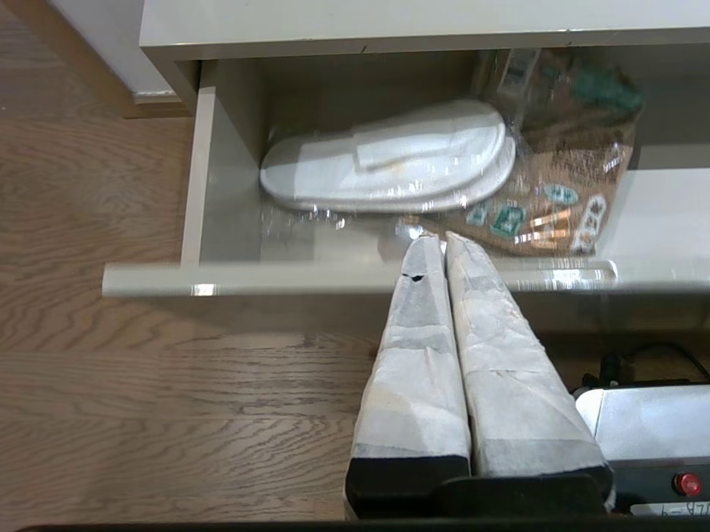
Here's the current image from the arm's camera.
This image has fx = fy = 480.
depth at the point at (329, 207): 0.520 m
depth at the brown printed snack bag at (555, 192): 0.484 m
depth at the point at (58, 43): 0.904 m
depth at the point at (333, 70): 0.550 m
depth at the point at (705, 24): 0.337 m
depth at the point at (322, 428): 0.871 m
